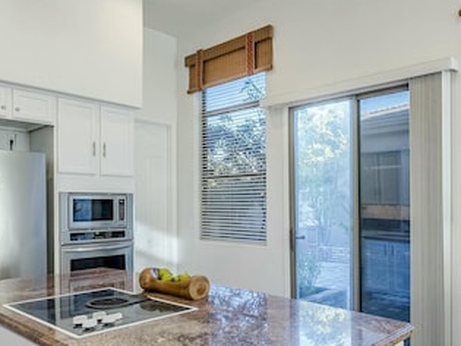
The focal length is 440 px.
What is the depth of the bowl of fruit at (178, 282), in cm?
213.3
